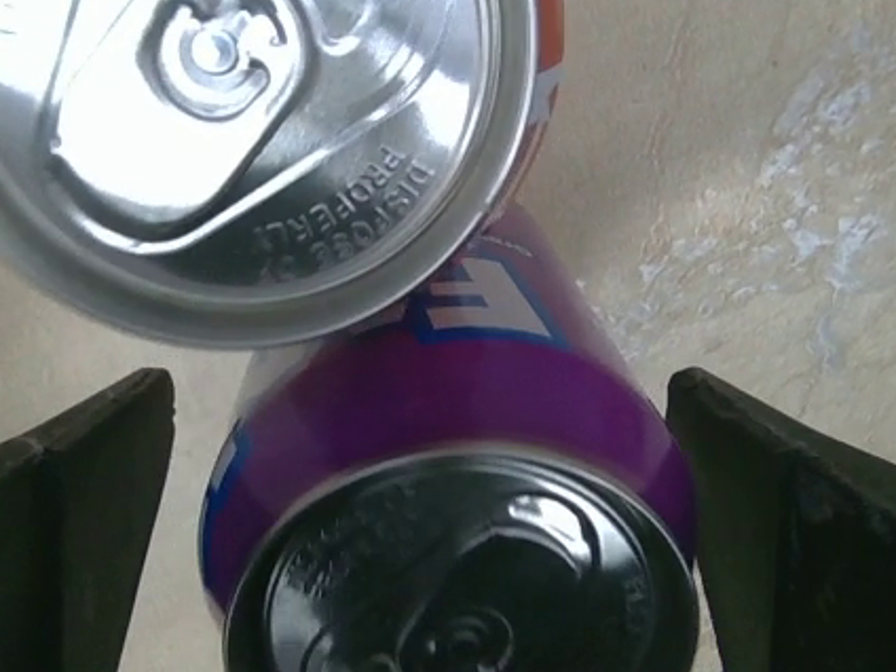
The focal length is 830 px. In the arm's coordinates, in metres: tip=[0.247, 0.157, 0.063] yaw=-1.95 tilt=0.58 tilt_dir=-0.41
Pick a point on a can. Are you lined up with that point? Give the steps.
Can: pixel (449, 527)
Where the gripper would land: (421, 388)
Gap right in the image ≈ 0.002 m
Gap up in the image ≈ 0.012 m, after correcting for the viewing angle (in raw pixels, the point is below the landing spot)
Image right, in the arm's axes = (cos(yaw), sin(yaw)) = (cos(-1.95), sin(-1.95)) = (-0.370, -0.929)
Image up, in the arm's axes = (-sin(yaw), cos(yaw)) = (0.929, -0.370)
Move = gap right × image right + gap up × image up = 0.002 × (-0.370, -0.929) + 0.012 × (0.929, -0.370) = (0.010, -0.006) m
New position = tip + move = (0.247, 0.157) + (0.010, -0.006) = (0.257, 0.151) m
Length of the move = √(0.010² + (-0.006)²) = 0.012 m
Lined up (within 0.02 m)? 0.012 < 0.02, so yes
